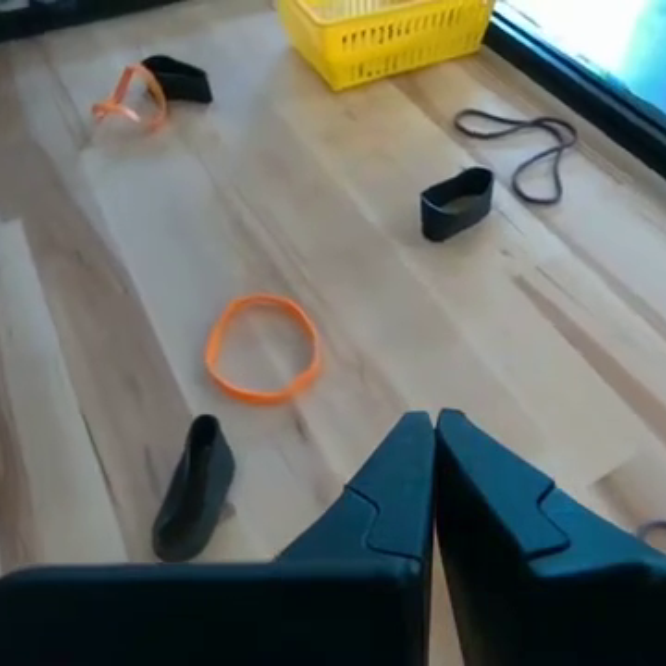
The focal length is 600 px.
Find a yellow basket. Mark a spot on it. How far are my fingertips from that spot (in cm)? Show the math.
Where the fingertips would meet: pixel (440, 436), depth ≈ 10.9 cm
Yellow basket: pixel (367, 39), depth ≈ 40.8 cm
Forward = object depth − fingertip depth = 40.8 − 10.9 = 29.9 cm
Right of the fingertips ≈ -2.1 cm
Down from the fingertips ≈ -21.9 cm
Total distance = √(forward² + right² + down²) = √(29.9² + (-2.1)² + (-21.9)²) = 37.1 cm
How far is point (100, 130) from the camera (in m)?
0.403
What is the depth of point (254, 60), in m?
0.460
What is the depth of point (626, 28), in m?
2.270
